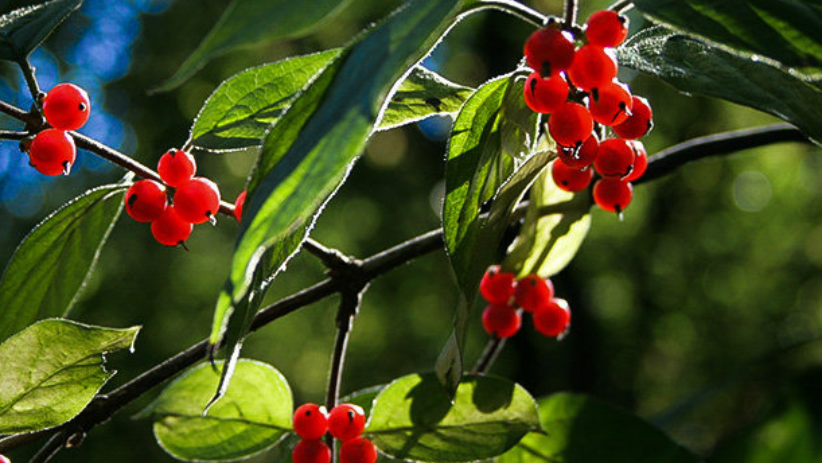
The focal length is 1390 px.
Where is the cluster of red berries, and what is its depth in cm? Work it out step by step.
Pixel: (588, 108)
Edge pixels: (558, 24), (618, 213)
Size in the image = sqrt((618 - 558)**2 + (213 - 24)**2) = 198 px
Physical size ~ 3.1 cm
Depth = focal length * physical size / size in the image = 1390 * 3.1 / 198 = 21.8 cm
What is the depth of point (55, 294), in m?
0.261
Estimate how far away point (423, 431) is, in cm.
25.6
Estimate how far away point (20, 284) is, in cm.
26.3
